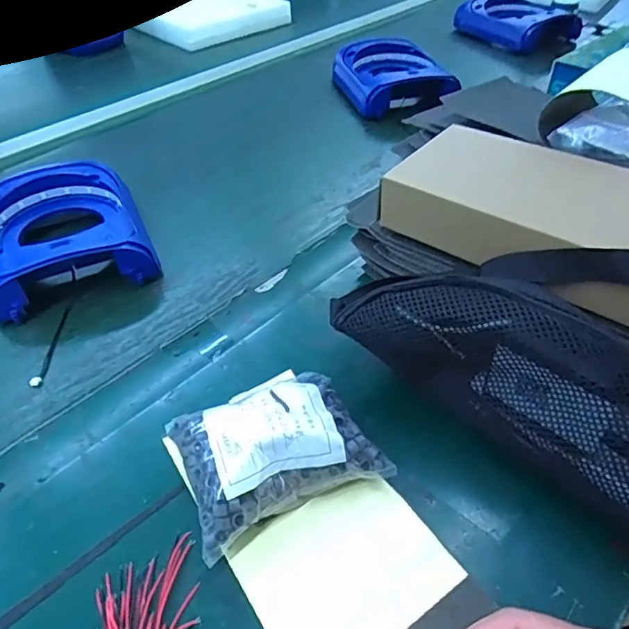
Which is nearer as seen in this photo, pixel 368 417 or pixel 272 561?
pixel 272 561

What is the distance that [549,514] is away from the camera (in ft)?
1.149

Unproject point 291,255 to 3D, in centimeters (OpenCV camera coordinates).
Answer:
(-2.6, -6.6, 57.7)

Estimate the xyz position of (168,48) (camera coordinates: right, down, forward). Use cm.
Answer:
(-30.2, -55.1, 107.3)

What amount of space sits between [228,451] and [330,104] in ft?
2.294

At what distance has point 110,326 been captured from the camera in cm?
52.0

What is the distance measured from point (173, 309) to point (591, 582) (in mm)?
419

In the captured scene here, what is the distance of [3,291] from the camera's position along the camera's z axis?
498mm

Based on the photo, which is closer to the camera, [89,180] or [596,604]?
[596,604]

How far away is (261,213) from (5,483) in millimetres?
402

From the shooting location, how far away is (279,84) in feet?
3.115

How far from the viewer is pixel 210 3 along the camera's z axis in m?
1.258

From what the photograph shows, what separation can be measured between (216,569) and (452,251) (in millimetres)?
314

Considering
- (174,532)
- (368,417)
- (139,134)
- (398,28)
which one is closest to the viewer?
(174,532)

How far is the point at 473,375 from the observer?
1.209 ft

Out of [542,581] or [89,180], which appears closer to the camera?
[542,581]

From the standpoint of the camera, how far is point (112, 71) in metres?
1.074

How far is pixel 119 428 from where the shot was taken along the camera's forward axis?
1.393 feet

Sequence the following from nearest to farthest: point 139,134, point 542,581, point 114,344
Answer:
1. point 542,581
2. point 114,344
3. point 139,134

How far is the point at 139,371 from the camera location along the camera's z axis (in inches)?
18.25

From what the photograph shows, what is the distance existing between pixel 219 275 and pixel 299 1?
1.341m

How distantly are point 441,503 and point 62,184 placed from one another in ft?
1.790

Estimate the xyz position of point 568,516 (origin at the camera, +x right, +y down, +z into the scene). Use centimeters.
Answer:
(16.9, 13.4, 34.3)
